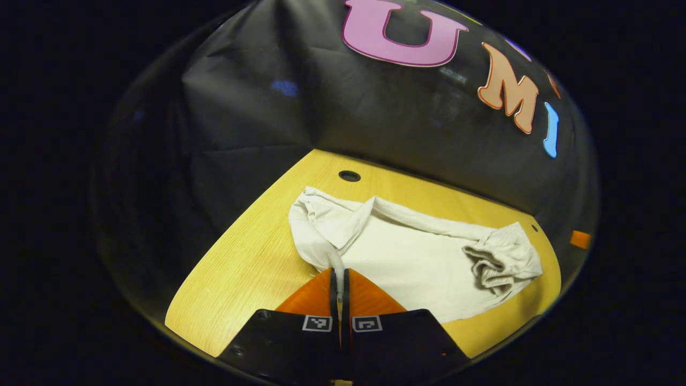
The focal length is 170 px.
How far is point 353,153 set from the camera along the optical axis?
47.4 cm

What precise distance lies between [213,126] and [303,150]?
0.292 meters

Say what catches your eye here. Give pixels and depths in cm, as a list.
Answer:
- yellow wooden table [246,268]: 16.3 cm

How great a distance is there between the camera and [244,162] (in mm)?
440

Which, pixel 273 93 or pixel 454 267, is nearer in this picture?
pixel 454 267

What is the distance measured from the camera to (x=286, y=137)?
1.378 ft

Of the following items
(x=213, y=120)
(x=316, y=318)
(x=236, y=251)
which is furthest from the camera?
(x=213, y=120)

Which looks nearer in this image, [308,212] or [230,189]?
[308,212]

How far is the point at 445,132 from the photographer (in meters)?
0.364

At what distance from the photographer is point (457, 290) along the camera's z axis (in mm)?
163

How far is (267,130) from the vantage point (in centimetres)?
39.5

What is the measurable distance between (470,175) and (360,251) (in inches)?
18.29

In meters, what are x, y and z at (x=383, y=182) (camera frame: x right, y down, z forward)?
(0.097, -0.042, 0.409)

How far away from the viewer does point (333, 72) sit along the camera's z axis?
304 millimetres

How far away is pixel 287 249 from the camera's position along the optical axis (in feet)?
0.665

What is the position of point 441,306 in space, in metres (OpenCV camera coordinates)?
(0.121, 0.153, 0.144)

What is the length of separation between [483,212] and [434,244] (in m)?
0.302

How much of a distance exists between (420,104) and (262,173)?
48.8cm
